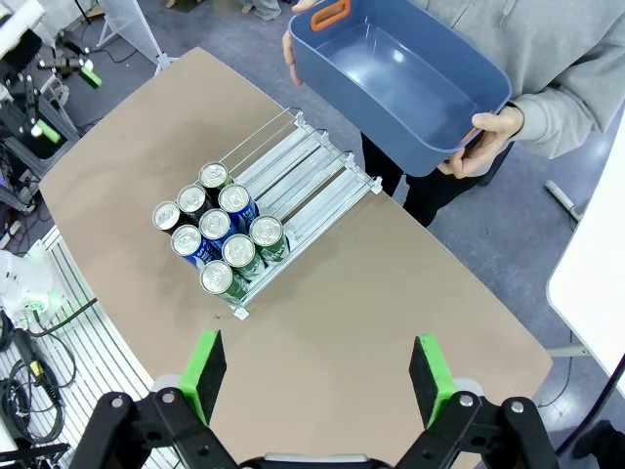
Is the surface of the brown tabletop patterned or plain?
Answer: The brown tabletop has a plain surface with no bold pattern.
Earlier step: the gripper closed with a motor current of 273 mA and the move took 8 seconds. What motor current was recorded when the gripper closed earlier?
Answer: The recorded motor current was 273 mA.
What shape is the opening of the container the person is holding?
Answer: Rectangular with rounded corners
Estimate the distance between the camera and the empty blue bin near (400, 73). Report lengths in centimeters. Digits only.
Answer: 50.7
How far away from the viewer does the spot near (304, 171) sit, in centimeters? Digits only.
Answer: 71.4
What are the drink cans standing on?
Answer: They are standing on a metal rack with slats on the table.
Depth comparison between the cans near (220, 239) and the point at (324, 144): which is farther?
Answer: point at (324, 144)
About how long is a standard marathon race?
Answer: A standard marathon is about 42.2 kilometres long.
